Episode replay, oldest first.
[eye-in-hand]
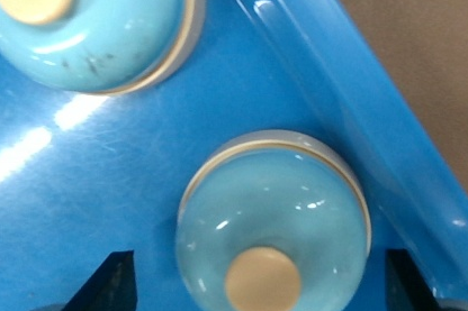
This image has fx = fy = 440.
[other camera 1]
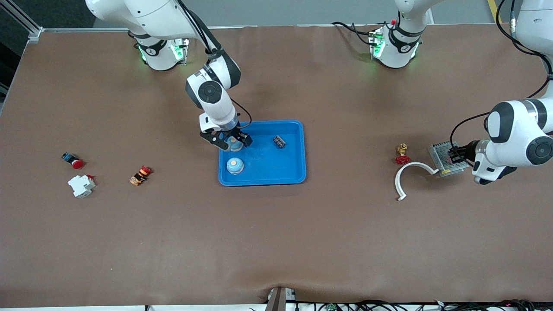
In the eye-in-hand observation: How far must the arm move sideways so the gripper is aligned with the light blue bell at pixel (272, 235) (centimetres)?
0.6 centimetres right, roughly.
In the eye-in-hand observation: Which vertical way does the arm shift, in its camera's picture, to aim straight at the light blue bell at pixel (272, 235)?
Up, in the camera frame.
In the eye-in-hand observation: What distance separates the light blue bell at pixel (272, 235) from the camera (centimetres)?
11.0 centimetres from the camera.
